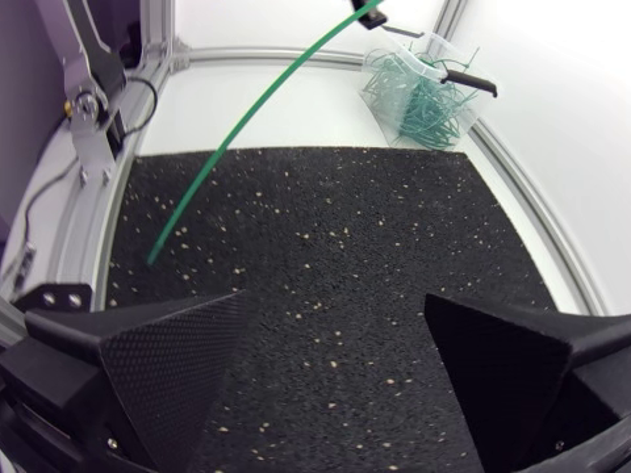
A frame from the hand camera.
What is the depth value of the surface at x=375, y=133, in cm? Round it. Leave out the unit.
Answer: 52
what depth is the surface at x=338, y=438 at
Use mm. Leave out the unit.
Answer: 227
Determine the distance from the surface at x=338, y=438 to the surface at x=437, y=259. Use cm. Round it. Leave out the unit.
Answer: 25
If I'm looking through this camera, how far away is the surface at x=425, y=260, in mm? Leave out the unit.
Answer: 356
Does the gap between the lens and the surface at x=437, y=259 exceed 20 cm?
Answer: Yes
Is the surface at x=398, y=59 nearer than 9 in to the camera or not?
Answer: No
